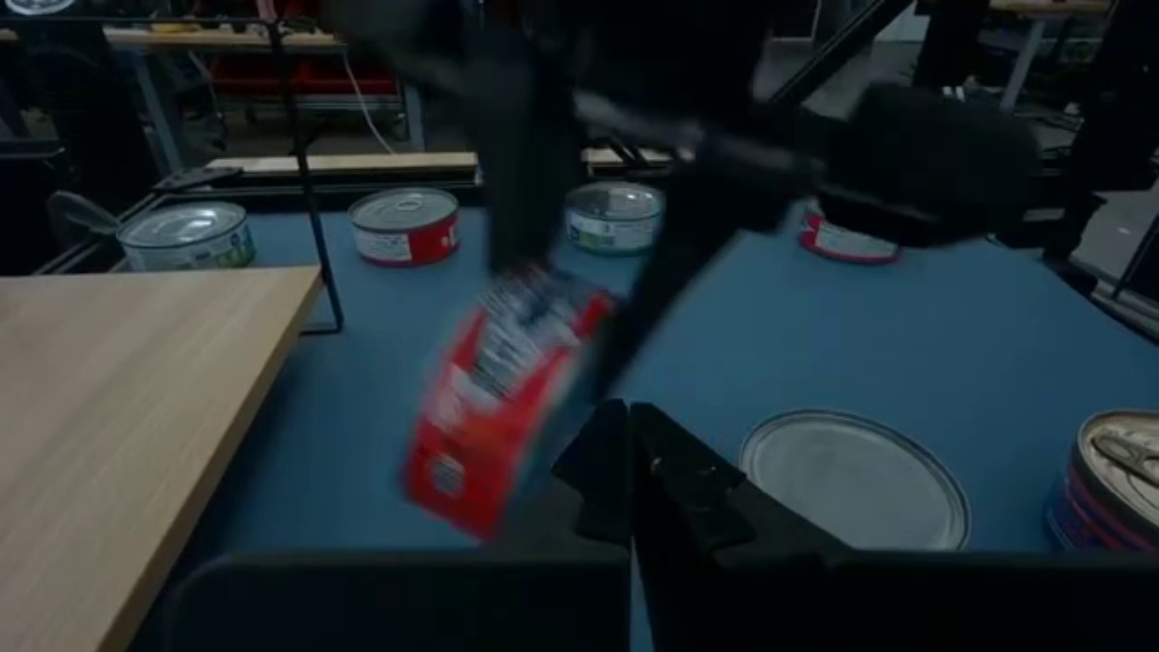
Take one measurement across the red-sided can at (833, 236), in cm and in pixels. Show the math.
Real size ≈ 6.8 cm
Endpoints: (804, 220), (882, 263)
Size in the image = √((882 - 804)² + (263 - 220)²) = 89 px
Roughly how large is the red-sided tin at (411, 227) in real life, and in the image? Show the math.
Real size ≈ 7.5 cm
Endpoints: (354, 227), (455, 227)
Size in the image = 455 - 354 = 101 px
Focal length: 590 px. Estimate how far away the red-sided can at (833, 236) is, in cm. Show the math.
Depth = focal length · real size / size in the image = 590 · 6.8 / 89 = 45.1 cm
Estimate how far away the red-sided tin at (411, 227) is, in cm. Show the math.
Depth = focal length · real size / size in the image = 590 · 7.5 / 101 = 43.8 cm
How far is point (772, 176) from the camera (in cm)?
14.9
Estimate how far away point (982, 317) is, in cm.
40.0
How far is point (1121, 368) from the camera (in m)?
0.354
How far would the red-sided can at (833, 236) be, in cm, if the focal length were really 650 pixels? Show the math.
Depth = focal length · real size / size in the image = 650 · 6.8 / 89 = 49.7 cm
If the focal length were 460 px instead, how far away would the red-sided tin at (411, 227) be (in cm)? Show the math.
Depth = focal length · real size / size in the image = 460 · 7.5 / 101 = 34.2 cm
